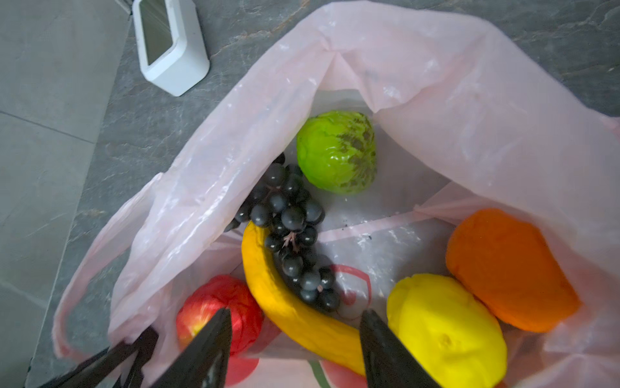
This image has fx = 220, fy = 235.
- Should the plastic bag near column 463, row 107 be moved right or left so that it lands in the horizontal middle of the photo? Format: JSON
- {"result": "left"}
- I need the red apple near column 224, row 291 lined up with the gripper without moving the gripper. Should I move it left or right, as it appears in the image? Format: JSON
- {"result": "right"}
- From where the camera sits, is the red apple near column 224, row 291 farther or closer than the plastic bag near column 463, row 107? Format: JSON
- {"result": "farther"}
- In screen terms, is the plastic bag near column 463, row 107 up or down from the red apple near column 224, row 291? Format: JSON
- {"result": "up"}
